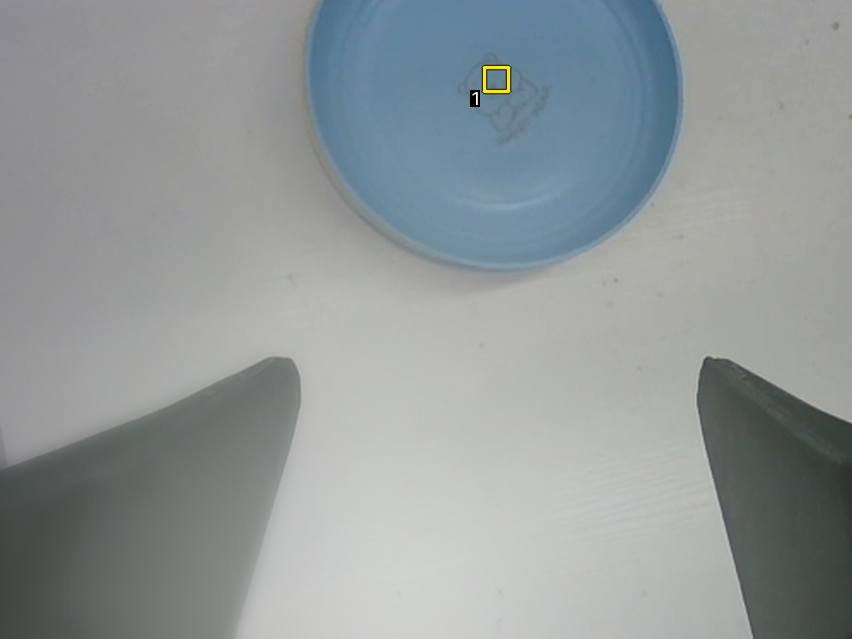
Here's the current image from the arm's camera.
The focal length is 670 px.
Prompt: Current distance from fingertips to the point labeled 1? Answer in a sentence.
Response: The gap between the jaw tips and the point labeled 1 is about 0.281m.

